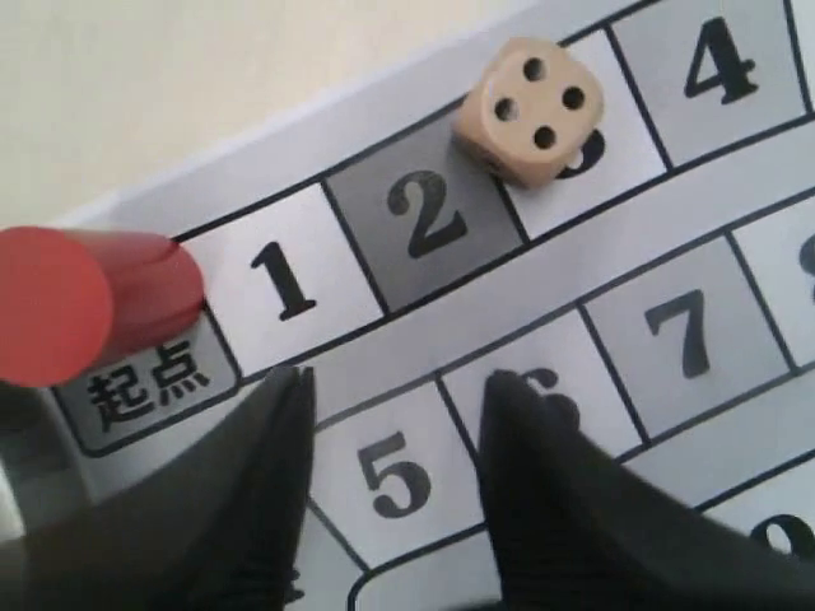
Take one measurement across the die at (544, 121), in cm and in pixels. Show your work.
Actual size ≈ 2.9 cm
Opposite edges: (481, 77), (581, 148)
Size in the image = √((581 - 481)² + (148 - 77)²) = 123 px
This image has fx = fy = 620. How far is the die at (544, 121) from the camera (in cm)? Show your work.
Distance from the camera = focal length × actual size / size in the image = 620 × 2.9 / 123 = 14.6 cm
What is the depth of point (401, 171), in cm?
17.9
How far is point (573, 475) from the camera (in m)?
0.08
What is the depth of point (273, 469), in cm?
8.9
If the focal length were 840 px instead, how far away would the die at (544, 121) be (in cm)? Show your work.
Distance from the camera = focal length × actual size / size in the image = 840 × 2.9 / 123 = 19.8 cm
